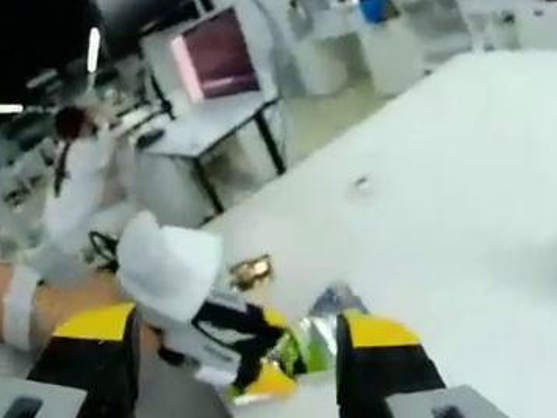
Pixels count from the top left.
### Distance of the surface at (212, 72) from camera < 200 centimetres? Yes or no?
Yes

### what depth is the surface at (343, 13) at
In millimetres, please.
About 2811 millimetres.

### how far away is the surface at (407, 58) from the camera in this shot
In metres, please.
I'd say 2.407 metres.

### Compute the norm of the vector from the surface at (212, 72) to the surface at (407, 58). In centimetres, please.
roughly 221.6 centimetres

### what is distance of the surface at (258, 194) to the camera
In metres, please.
It's about 0.652 metres away.

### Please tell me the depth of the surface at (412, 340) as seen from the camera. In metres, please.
Around 0.092 metres.

